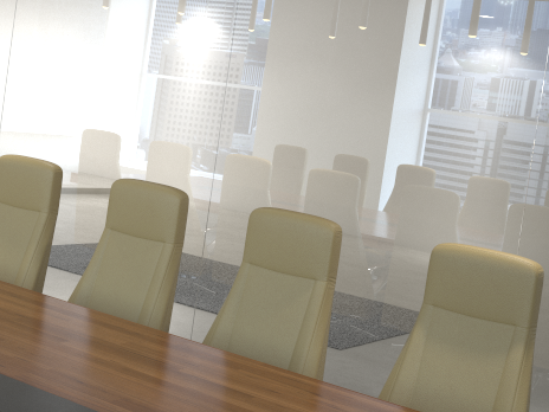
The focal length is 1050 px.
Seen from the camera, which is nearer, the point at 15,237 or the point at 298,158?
the point at 15,237

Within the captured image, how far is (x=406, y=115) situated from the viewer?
617 cm

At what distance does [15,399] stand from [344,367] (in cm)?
358

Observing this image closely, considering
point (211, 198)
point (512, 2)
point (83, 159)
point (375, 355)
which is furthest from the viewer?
point (83, 159)

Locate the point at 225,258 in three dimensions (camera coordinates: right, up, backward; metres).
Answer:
(-0.32, -0.34, -6.81)

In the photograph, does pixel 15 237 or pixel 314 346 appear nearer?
pixel 314 346

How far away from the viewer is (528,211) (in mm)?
5831

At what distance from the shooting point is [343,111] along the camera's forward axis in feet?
20.9

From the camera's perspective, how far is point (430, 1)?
609cm

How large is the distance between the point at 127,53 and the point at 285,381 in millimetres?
3982

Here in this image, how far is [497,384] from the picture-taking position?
4.09 metres

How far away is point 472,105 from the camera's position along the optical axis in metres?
5.97

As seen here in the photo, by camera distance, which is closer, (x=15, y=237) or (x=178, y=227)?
(x=178, y=227)

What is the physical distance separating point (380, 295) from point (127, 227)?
1889mm

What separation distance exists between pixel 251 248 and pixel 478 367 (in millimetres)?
1077

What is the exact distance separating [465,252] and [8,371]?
6.09ft

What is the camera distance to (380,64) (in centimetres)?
625

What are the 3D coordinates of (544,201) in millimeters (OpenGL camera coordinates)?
(1417, 29, -5786)

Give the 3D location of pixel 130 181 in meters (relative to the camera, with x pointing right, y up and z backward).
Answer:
(-0.68, 0.11, -4.97)

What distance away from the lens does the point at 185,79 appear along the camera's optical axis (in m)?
6.96

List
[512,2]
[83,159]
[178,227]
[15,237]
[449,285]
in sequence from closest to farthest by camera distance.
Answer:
[449,285] < [178,227] < [15,237] < [512,2] < [83,159]

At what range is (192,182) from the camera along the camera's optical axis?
6.93 meters

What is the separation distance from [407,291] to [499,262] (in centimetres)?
206
